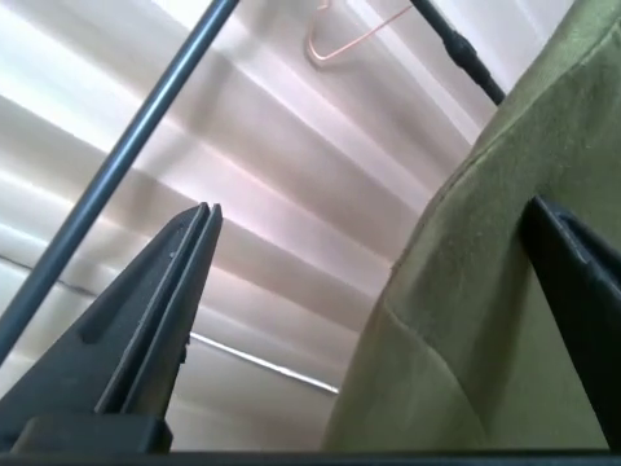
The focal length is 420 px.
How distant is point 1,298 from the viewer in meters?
0.56

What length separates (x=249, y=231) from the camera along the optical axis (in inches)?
26.94

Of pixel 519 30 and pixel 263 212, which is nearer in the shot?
pixel 263 212

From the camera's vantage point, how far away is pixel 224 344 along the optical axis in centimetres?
68.1

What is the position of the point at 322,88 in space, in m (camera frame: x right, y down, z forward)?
(0.024, -0.265, 0.775)

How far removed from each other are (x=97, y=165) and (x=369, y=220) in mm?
493

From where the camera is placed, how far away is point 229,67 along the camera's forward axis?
2.103 feet

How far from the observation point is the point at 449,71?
0.85 metres

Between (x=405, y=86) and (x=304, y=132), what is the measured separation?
263mm

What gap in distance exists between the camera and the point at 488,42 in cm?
91.9

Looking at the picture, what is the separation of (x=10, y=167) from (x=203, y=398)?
45.0cm

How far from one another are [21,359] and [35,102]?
0.34 m

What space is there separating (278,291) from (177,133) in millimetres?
310

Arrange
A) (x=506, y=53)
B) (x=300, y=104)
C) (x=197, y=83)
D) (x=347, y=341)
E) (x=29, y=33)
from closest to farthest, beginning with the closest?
(x=29, y=33) < (x=197, y=83) < (x=300, y=104) < (x=347, y=341) < (x=506, y=53)

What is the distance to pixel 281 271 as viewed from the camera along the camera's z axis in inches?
28.97

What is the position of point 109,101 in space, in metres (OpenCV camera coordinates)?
(-0.270, -0.178, 0.586)

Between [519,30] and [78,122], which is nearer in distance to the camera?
[78,122]

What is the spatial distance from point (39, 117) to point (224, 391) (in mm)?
498

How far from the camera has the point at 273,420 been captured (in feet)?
2.68

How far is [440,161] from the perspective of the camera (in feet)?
3.12

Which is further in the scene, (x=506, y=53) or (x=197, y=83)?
(x=506, y=53)

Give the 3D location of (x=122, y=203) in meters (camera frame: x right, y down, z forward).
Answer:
(-0.267, -0.042, 0.620)

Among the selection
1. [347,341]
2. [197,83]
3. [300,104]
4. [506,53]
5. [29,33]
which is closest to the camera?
[29,33]
